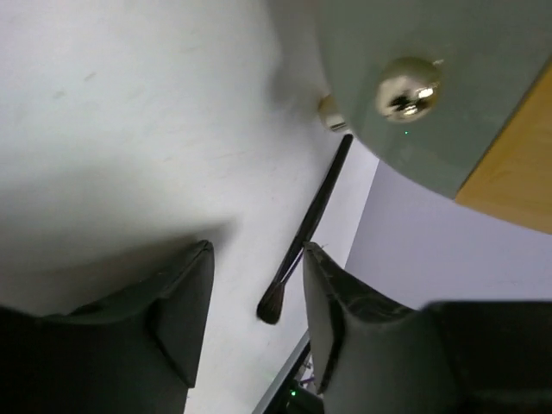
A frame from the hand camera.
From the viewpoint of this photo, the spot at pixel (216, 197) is 14.6 cm away.
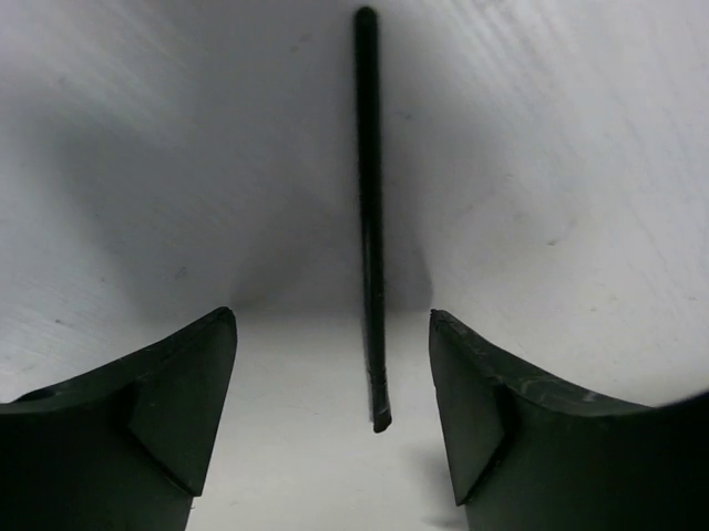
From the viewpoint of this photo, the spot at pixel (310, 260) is 13.6 cm away.
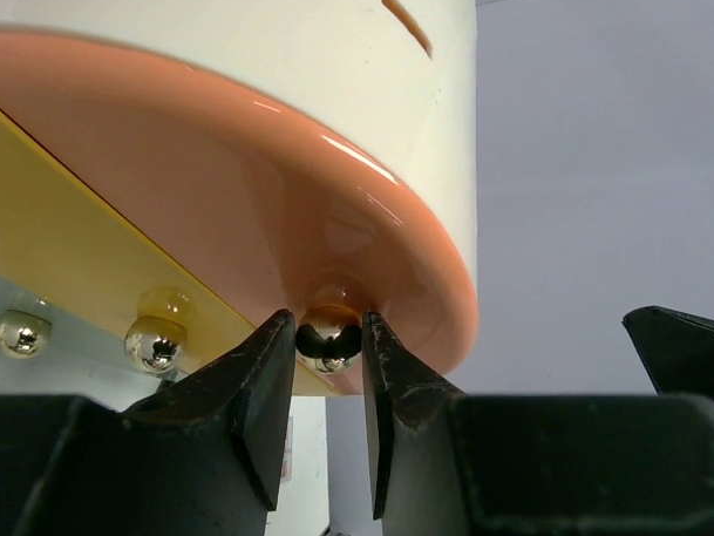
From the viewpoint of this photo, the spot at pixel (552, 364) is 59.0 cm away.
